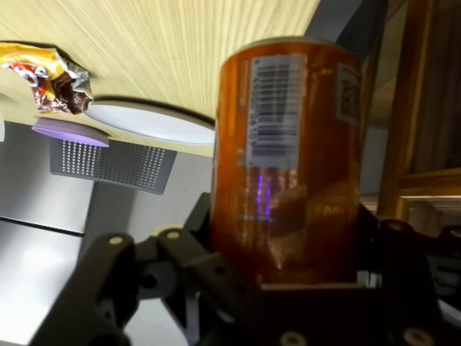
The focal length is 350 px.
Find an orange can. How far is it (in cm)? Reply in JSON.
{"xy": [285, 189], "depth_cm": 11.8}
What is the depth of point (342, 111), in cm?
12.2
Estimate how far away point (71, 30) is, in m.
0.319
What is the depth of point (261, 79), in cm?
12.2
